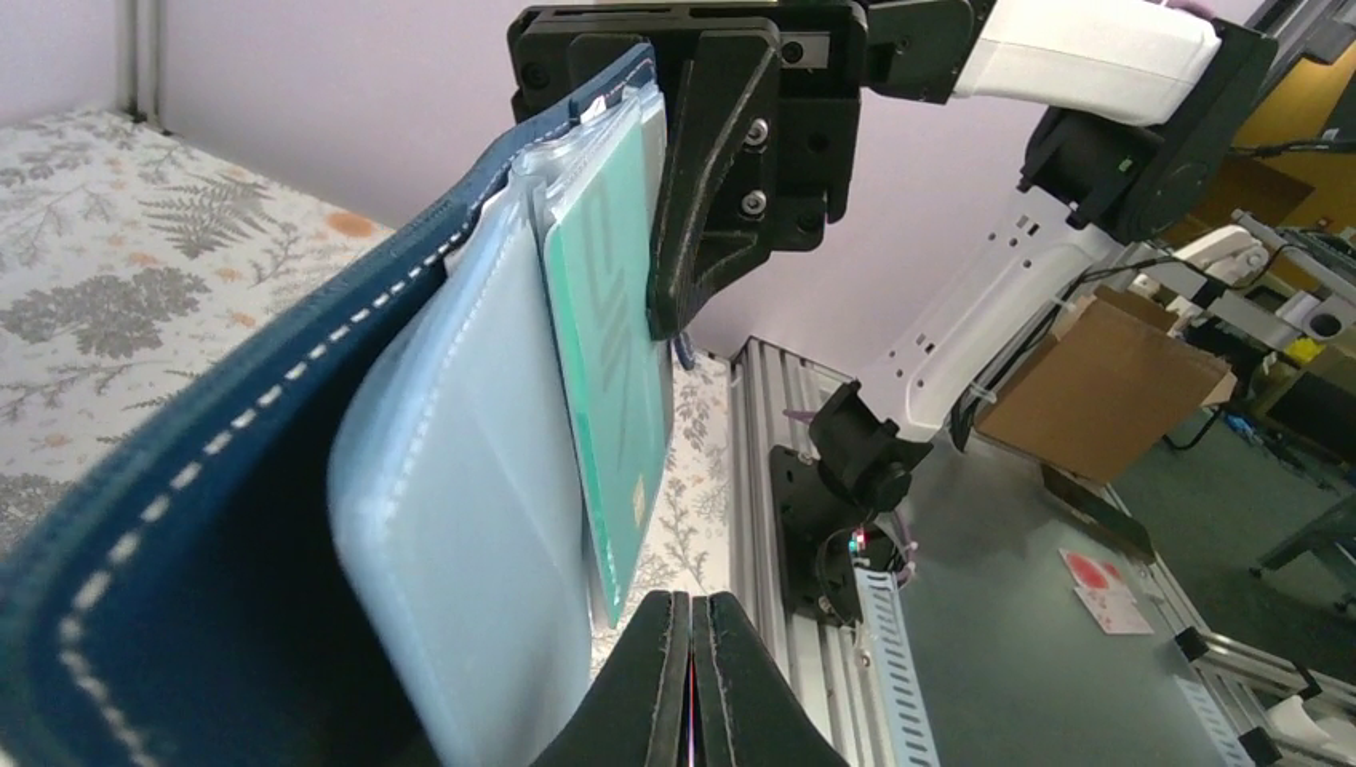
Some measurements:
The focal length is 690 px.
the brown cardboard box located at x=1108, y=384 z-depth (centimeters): 88.8
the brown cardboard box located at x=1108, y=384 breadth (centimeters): 21.6
